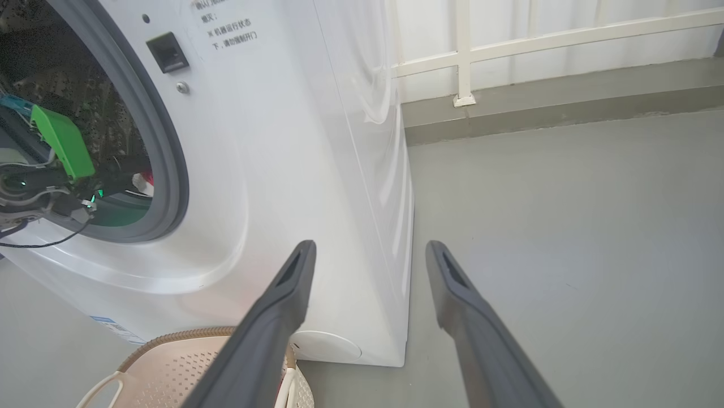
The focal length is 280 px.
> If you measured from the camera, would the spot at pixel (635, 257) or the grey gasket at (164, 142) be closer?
the grey gasket at (164, 142)
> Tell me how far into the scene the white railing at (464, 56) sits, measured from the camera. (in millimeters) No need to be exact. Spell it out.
eight hundred seventy-five millimetres
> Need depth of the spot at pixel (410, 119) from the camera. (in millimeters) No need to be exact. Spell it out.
nine hundred seventy-one millimetres
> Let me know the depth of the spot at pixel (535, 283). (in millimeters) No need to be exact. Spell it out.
four hundred eighty millimetres
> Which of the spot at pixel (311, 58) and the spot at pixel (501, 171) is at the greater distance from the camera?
the spot at pixel (501, 171)
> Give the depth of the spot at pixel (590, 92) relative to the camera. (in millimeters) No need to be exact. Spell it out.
eight hundred forty-four millimetres
